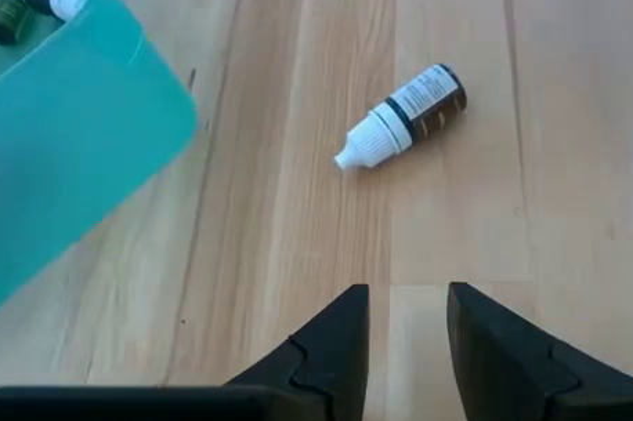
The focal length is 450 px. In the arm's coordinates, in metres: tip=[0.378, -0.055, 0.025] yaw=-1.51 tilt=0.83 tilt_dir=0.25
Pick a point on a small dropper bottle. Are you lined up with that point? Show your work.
Small dropper bottle: pixel (424, 105)
Where the gripper would land if it went straight down: (425, 333)
Offset right in the image ≈ 0.006 m
Offset up in the image ≈ 0.070 m
Image right, in the arm's axes = (cos(yaw), sin(yaw)) = (cos(-1.51), sin(-1.51)) = (0.061, -0.998)
Image up, in the arm's axes = (-sin(yaw), cos(yaw)) = (0.998, 0.061)
Move = offset right × image right + offset up × image up = 0.006 × (0.061, -0.998) + 0.070 × (0.998, 0.061) = (0.070, -0.002) m
New position = tip + move = (0.378, -0.055) + (0.070, -0.002) = (0.448, -0.057) m
Distance to move = √(0.070² + (-0.002)²) = 0.070 m
Lined up (within 0.02 m)? 0.070 ≥ 0.02, so no
